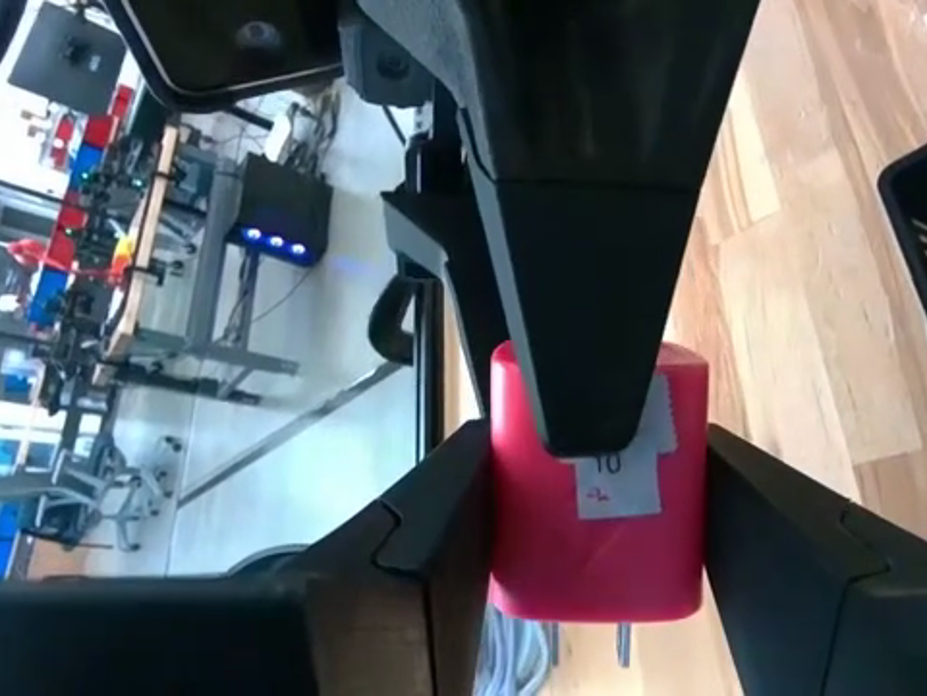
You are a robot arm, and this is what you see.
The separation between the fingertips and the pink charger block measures 18mm.
